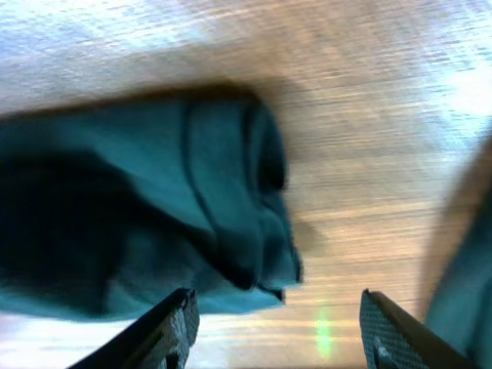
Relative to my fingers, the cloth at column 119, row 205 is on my left.
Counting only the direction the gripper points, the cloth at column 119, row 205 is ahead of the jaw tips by 2 cm.
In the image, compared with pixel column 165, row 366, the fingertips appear higher.
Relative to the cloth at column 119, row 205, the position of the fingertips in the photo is lower.
